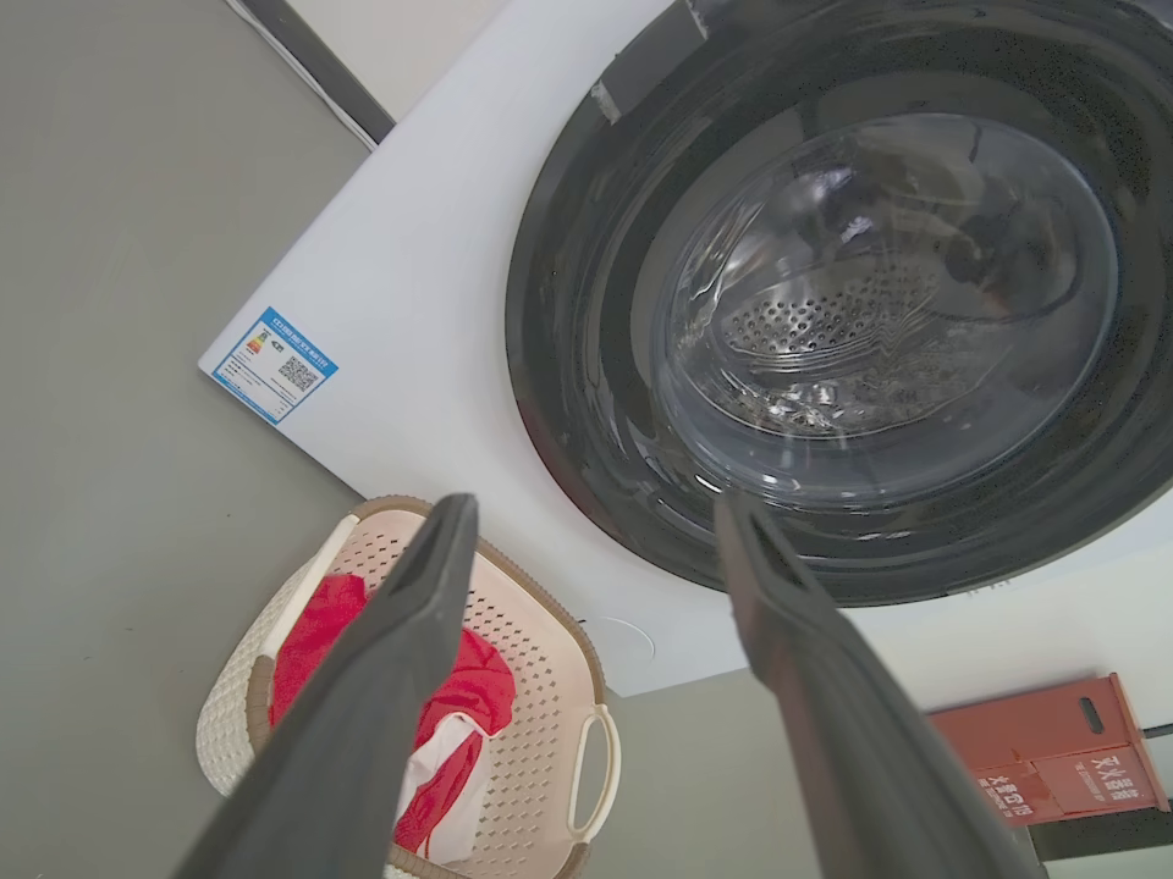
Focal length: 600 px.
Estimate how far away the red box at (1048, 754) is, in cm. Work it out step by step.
True span ~ 28.4 cm
Endpoints: (1033, 689), (1063, 819)
Apparent span = sqrt((1063 - 1033)**2 + (819 - 689)**2) = 133 px
Depth = focal length * true span / apparent span = 600 * 28.4 / 133 = 128.1 cm
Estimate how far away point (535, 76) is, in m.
0.341
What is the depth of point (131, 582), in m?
0.436
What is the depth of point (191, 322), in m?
0.560
